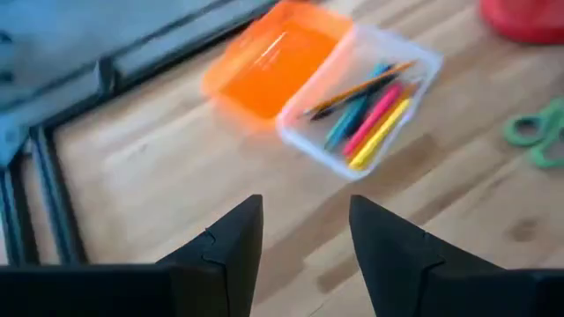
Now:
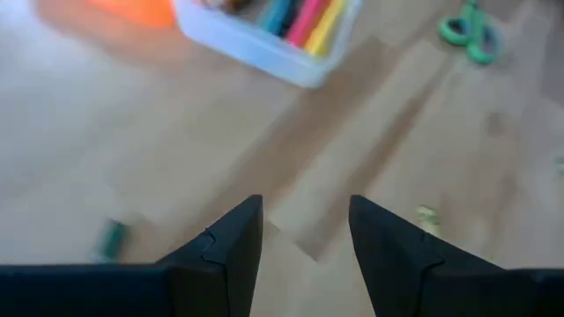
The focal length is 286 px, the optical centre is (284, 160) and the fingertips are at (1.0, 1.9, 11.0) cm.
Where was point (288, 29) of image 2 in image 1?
[348, 139]
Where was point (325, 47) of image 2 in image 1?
[366, 158]
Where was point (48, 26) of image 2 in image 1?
[217, 127]
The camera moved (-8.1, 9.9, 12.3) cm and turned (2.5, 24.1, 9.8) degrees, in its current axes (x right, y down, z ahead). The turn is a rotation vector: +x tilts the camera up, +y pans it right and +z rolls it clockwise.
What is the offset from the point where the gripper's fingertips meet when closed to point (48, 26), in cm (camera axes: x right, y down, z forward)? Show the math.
In image 1: (217, 127)
Lens distortion: small
Without the rotation = (217, 127) rotated by (-2.5, -24.1, -9.8) degrees = (62, 160)
Disparity in y = 160 - 26 = 134 px
Pixels from centre = 160 - 160 = 0 px
Depth = (focal length * move down - pixels from centre * move ahead) / disparity = (286 * 9.9 - 0 * 12.3) / 134 = (2831.4 - 0) / 134 = 2831.4 / 134 = 21.1 cm
Right of the camera ≈ -17.6 cm
Down from the camera ≈ -10.0 cm
Offset = (right, down, depth) - fingertips = (-17.6, -10.0, 21.1) - (1.0, 1.9, 11.0) = (-18.6, -11.9, 10.1) cm
Is that point where the fingertips would close? no
